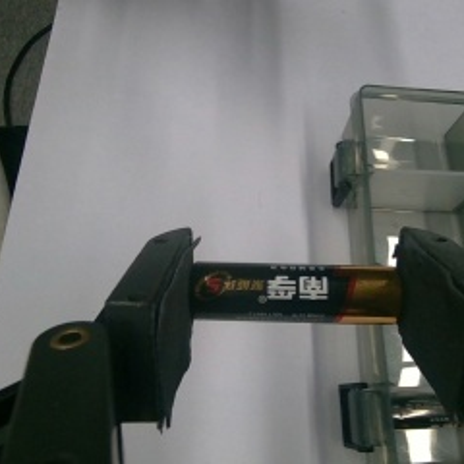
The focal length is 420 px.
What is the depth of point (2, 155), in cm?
33.0
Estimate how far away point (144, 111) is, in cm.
24.9
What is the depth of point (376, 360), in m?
0.170
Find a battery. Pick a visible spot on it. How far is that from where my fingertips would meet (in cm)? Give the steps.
Where the fingertips would meet: at (291, 256), depth ≈ 11.2 cm
Battery: at (240, 292), depth ≈ 8.8 cm
Ahead = object depth - fingertip depth = 8.8 - 11.2 = -2.4 cm
Right of the fingertips ≈ -1.3 cm
Down from the fingertips ≈ 0.6 cm
Straight-line distance = sqrt(ahead^2 + right^2 + down^2) = sqrt((-2.4)^2 + (-1.3)^2 + 0.6^2) = 2.8 cm
